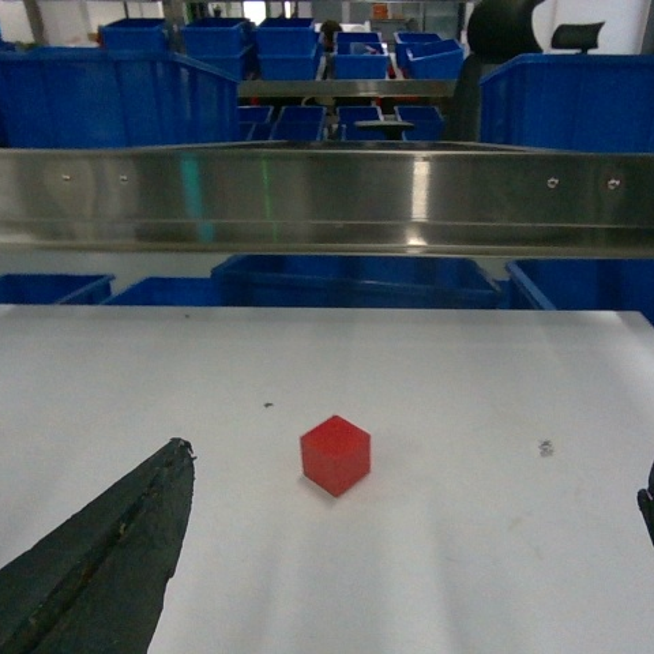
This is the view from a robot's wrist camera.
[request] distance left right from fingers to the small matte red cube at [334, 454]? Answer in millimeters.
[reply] 36 millimeters to the left
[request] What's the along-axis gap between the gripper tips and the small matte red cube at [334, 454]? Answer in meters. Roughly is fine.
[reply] 0.20 meters
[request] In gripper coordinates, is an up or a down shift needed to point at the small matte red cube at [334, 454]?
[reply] down
